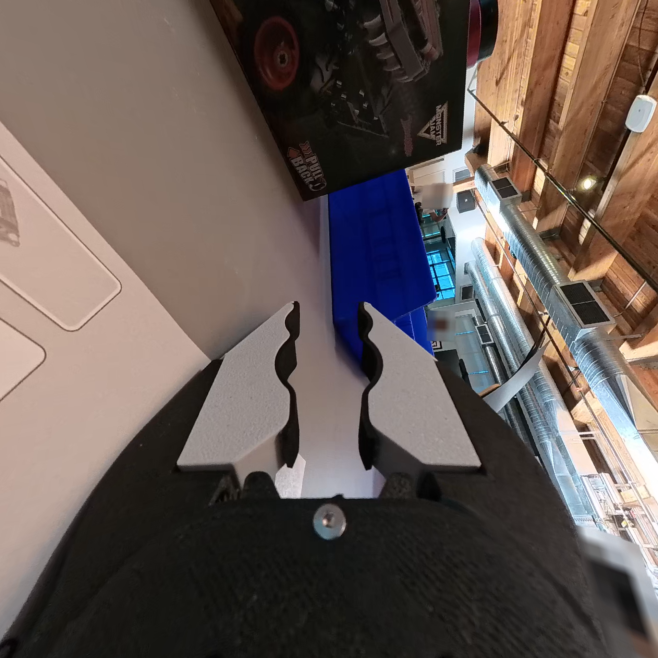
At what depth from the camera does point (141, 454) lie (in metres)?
0.064

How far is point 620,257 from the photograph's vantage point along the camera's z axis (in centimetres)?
345.8

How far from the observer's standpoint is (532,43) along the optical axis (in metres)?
3.787

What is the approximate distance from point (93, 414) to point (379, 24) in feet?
0.783

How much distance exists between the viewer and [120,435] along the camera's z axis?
0.225 ft

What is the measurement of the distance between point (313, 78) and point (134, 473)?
23.6 centimetres

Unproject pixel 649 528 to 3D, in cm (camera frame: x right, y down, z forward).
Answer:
(369.4, 229.8, 318.4)

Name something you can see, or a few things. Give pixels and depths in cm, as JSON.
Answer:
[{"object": "blue bin", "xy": [374, 256], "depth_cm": 29.7}, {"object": "dark lego box", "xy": [356, 89], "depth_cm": 18.9}, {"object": "white table", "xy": [160, 178], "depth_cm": 9.6}]

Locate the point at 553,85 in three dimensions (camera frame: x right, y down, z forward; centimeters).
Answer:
(329.2, -355.8, 404.0)

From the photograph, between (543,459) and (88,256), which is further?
(543,459)

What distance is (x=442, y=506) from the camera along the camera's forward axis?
0.052m

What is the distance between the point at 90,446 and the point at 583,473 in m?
5.846

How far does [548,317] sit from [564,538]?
612.0 centimetres

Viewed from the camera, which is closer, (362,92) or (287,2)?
(287,2)

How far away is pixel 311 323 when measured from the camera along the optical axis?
0.221m

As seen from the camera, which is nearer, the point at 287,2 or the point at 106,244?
the point at 106,244

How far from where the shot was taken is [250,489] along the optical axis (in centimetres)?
5.7

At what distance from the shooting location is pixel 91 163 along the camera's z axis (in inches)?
2.88
